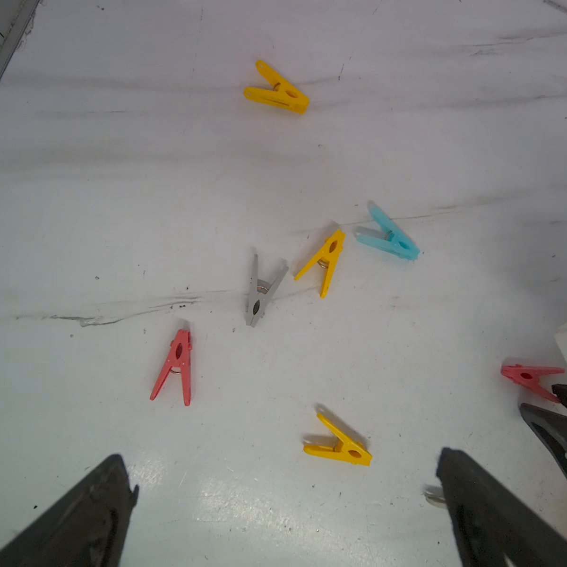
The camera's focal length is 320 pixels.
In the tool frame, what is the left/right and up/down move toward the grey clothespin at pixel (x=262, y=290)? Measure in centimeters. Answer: Move the gripper 0.9 cm to the left and 3.8 cm down.
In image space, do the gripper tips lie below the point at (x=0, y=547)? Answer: No.
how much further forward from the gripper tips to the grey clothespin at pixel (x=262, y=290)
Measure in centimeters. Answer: It's 17.5 cm.
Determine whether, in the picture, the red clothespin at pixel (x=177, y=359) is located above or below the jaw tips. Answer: In the picture, the red clothespin at pixel (x=177, y=359) is above the jaw tips.
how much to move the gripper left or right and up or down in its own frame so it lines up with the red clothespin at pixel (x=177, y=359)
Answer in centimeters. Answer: To line the gripper up with the red clothespin at pixel (x=177, y=359) in its own frame, it should move 7.6 cm to the left and 7.5 cm down.
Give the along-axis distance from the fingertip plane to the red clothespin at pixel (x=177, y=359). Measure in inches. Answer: 5.4 in forward.
